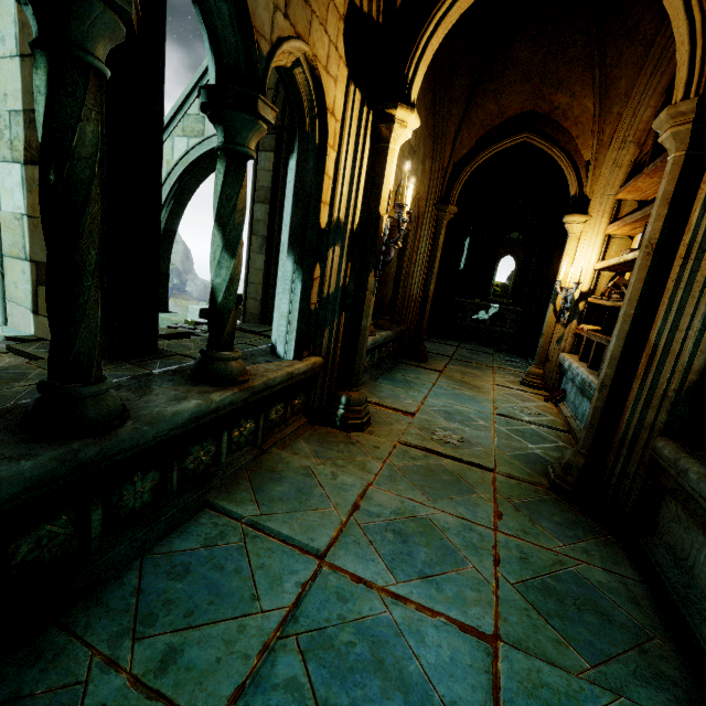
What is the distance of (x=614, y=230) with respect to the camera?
5531 millimetres

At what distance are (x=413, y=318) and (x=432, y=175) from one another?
2.76 metres

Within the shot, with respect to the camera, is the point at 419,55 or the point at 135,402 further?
the point at 419,55

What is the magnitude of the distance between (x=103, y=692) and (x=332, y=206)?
3423mm

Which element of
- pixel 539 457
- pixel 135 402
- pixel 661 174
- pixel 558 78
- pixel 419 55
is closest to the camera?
pixel 135 402

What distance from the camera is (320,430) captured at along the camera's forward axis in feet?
12.5

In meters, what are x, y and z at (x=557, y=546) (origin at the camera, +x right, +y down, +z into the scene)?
(1.48, 1.40, 2.56)

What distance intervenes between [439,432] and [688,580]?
2.23m

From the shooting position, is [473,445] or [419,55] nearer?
[419,55]

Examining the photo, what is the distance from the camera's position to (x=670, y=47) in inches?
174

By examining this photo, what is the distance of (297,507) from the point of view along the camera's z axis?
2.48 metres

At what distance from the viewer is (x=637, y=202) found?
568cm

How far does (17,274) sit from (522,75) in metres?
8.80

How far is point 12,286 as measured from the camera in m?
5.51

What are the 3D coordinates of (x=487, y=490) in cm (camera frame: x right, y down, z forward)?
(119, 122, 315)

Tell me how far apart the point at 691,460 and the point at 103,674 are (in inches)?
132

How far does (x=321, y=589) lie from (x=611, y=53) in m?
7.67

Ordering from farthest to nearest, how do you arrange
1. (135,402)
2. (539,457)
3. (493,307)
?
(493,307), (539,457), (135,402)

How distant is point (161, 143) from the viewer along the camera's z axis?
4914 mm

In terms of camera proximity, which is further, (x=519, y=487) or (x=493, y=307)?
(x=493, y=307)

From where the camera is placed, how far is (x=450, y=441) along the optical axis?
3916 mm

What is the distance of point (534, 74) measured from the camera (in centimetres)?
598

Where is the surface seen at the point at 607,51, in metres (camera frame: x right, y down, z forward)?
(3.76, -4.46, 5.21)
